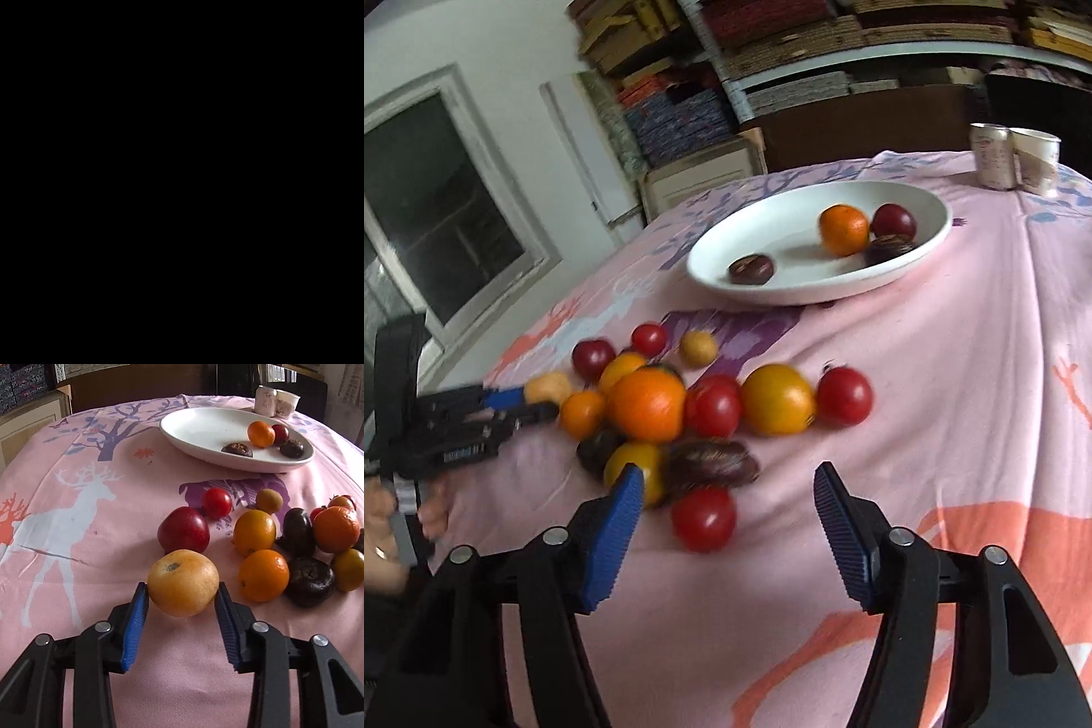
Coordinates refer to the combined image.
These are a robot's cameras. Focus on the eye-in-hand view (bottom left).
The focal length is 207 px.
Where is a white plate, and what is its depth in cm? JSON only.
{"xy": [201, 428], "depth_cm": 34.1}
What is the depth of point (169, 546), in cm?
14.8
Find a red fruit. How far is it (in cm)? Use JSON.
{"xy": [281, 432], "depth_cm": 28.8}
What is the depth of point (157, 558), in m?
0.165
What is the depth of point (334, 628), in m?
0.115
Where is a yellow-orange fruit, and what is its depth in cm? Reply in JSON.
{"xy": [183, 582], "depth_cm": 10.4}
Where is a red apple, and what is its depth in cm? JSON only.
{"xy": [184, 530], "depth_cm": 14.3}
